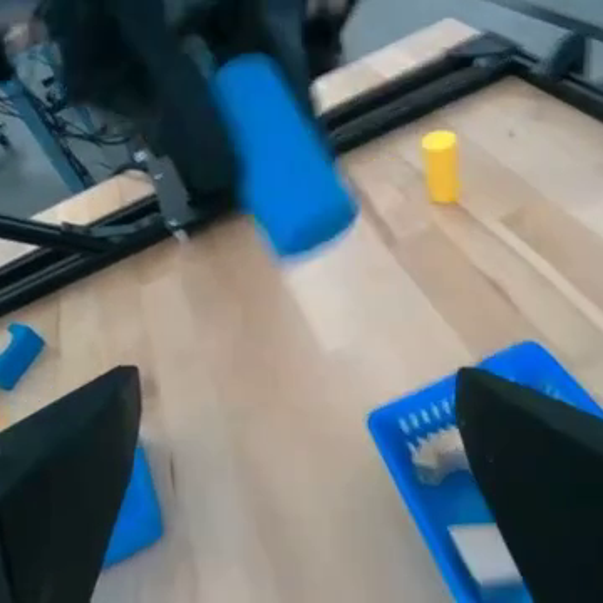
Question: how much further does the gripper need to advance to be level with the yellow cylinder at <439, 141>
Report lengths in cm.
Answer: About 40 cm.

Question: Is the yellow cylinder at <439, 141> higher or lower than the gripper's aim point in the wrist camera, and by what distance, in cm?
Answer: 2 cm up.

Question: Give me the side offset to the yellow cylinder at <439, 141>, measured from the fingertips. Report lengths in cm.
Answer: 15 cm to the right.

